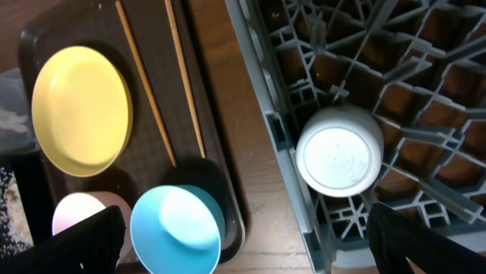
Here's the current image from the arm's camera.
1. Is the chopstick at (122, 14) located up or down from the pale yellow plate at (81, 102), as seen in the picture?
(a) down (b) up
b
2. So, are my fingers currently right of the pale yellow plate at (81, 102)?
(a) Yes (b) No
a
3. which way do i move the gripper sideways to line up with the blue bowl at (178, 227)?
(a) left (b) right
a
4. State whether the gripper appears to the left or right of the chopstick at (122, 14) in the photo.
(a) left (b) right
b
